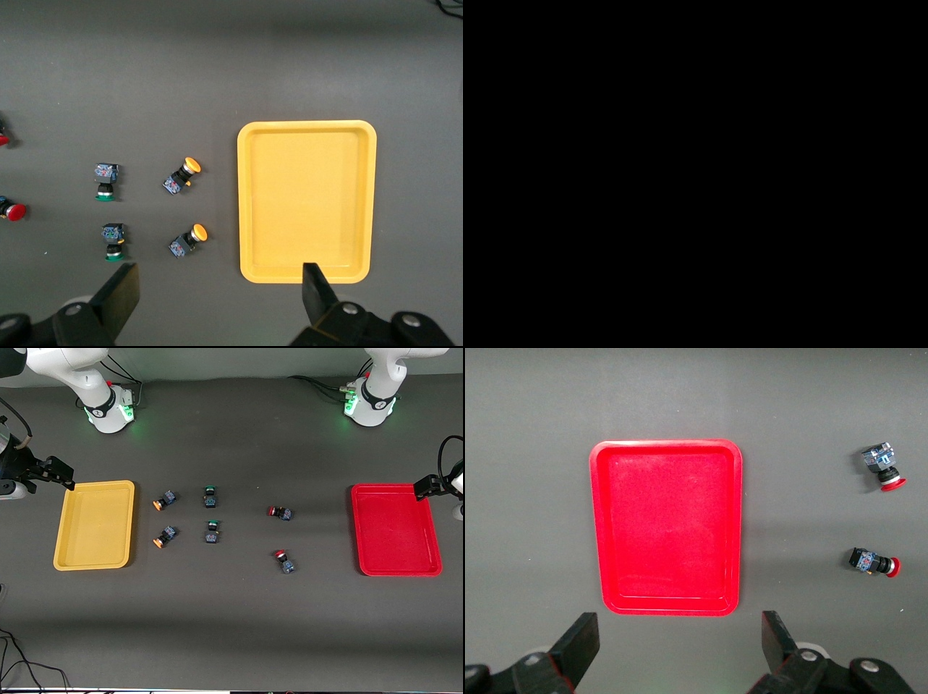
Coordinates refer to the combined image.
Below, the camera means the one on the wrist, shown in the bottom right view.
> What's the camera's distance to the red tray at pixel 668,528?
around 53.6 cm
> Let me know the depth of pixel 606,466.
around 51.3 cm
> Pixel 819,436: more than 100 cm from the lens or not? Answer yes or no.
no
> please estimate depth for pixel 850,520
around 51.5 cm
> What is the depth value of pixel 739,450?
around 49.7 cm
> For the log: distance between the red tray at pixel 668,528 and pixel 850,520?
around 33.8 cm
